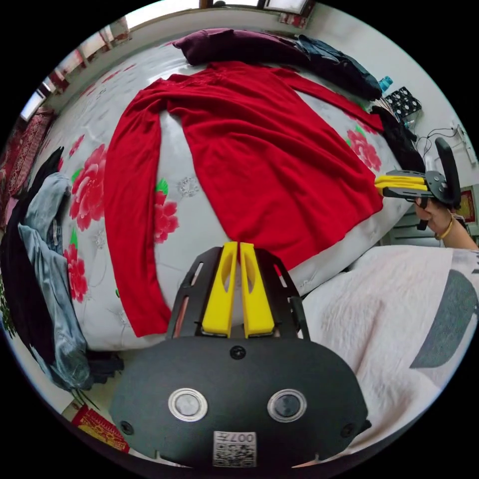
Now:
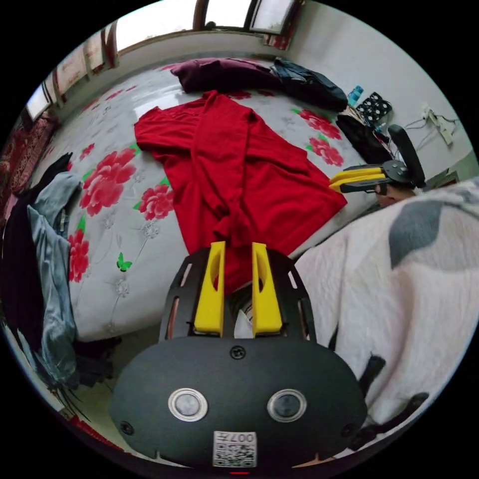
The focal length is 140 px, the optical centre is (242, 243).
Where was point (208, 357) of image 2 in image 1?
on the gripper
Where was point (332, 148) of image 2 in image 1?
[369, 146]
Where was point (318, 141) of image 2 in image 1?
[355, 135]
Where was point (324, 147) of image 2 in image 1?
[362, 144]
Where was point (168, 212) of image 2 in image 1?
[168, 232]
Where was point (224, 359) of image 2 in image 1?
on the gripper
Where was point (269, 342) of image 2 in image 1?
on the gripper
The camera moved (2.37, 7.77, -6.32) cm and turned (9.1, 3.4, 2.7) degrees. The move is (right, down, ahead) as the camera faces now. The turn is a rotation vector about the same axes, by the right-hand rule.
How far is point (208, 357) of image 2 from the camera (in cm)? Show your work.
Match in image 1: it moves with the camera, so can't triangulate
Estimated depth ≈ 4.3 cm
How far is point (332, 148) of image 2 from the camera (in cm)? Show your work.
Match in image 1: (369, 146)
Lens distortion: too large to triangulate
Estimated depth ≈ 36.4 cm
